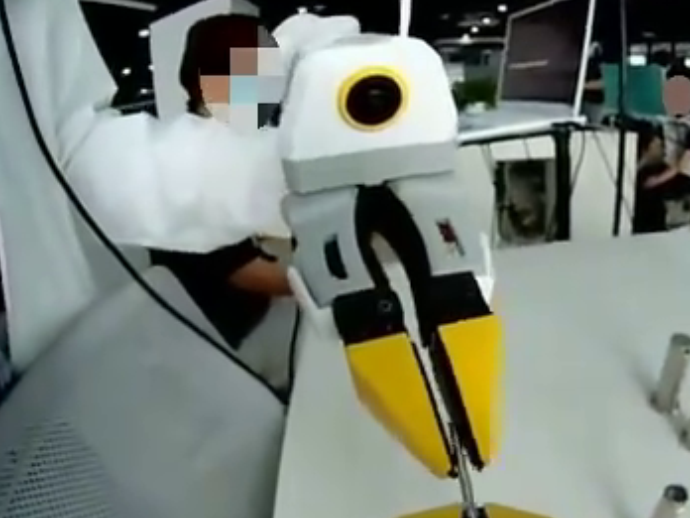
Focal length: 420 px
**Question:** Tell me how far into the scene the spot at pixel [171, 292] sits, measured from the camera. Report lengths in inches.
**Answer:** ~12.7 in.

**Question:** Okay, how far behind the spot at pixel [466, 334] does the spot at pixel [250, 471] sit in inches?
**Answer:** ~6.4 in.

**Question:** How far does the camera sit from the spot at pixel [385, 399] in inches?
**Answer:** ~4.7 in.

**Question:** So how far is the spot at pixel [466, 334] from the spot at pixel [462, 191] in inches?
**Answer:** ~3.0 in.

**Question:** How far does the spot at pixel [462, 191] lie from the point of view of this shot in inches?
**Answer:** ~7.1 in.

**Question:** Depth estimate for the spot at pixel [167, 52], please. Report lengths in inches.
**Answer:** ~143.8 in.

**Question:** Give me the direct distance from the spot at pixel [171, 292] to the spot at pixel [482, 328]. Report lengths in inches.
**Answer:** ~10.6 in.

